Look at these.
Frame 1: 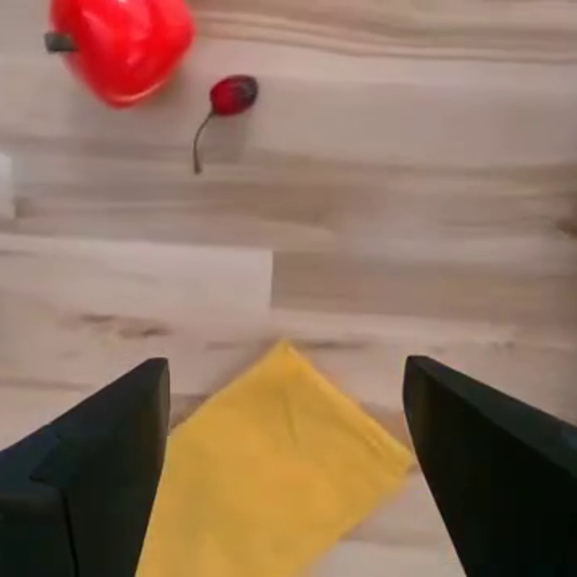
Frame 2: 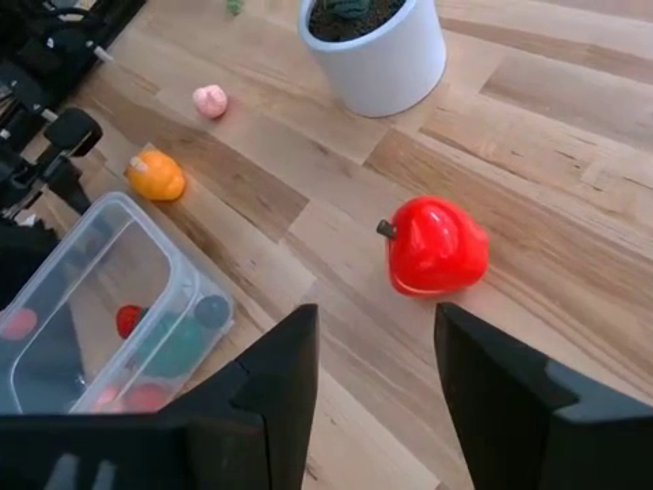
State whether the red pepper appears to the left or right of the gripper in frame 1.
left
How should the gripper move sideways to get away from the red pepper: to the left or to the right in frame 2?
left
